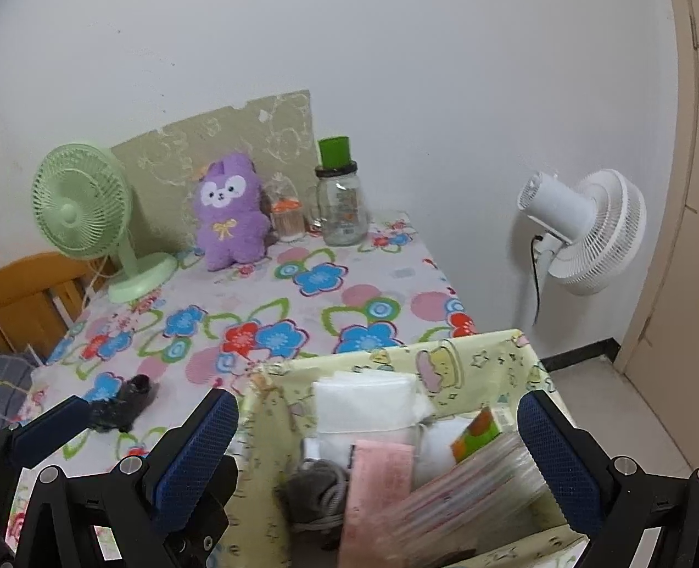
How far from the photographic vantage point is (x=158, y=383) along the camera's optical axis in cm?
36.5

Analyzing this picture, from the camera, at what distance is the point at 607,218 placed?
0.503m

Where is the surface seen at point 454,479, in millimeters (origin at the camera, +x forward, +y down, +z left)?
(161, 111, -58)

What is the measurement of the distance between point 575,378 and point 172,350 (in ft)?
4.373

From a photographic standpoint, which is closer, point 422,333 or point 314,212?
point 422,333

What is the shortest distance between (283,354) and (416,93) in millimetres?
553

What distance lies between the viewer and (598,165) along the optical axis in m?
0.681

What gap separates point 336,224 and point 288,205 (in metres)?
0.101

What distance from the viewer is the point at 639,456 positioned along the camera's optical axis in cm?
71.2

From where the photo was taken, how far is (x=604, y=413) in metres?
0.903

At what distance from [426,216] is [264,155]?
1.237 ft

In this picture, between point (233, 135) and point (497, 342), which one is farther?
point (233, 135)

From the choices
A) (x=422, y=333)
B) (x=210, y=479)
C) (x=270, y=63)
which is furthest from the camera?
(x=270, y=63)

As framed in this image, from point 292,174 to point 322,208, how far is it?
15.0 cm

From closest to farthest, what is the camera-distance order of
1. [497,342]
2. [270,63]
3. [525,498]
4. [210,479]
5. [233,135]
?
[210,479] < [525,498] < [497,342] < [270,63] < [233,135]

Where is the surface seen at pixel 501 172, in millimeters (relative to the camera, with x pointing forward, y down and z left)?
(693, -260, -343)

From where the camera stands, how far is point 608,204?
50.7cm

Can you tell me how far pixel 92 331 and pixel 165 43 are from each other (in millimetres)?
576

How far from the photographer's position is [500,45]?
53.4cm

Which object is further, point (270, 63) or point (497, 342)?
point (270, 63)

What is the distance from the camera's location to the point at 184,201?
667 millimetres

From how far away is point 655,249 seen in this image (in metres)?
0.781

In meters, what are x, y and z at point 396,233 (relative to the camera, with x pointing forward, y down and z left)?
(0.615, -0.093, -0.086)
